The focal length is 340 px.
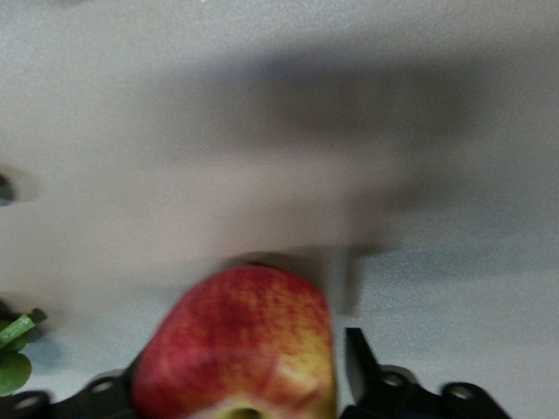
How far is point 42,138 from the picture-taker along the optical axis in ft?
0.422

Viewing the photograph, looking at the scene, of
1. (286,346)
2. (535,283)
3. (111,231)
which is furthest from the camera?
(111,231)

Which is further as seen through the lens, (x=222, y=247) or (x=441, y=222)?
(x=222, y=247)

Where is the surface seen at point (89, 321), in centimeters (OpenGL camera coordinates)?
(-10.4, -5.8, -18.1)

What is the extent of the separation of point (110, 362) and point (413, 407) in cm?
17.3

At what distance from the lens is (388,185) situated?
116 mm

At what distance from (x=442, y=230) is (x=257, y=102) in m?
0.079

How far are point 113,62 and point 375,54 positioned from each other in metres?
0.083

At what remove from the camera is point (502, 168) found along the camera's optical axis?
0.107m

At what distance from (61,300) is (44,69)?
11.8 cm

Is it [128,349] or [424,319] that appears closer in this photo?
[424,319]

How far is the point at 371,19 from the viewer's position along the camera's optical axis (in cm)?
9.3

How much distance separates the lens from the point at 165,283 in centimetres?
15.7

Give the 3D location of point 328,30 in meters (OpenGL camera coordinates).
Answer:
(0.013, 0.052, -0.096)

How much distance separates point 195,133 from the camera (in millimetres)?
118

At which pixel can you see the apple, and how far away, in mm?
(231, 341), 98 mm

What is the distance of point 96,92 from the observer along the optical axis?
116mm

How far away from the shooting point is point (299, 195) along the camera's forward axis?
0.124 metres
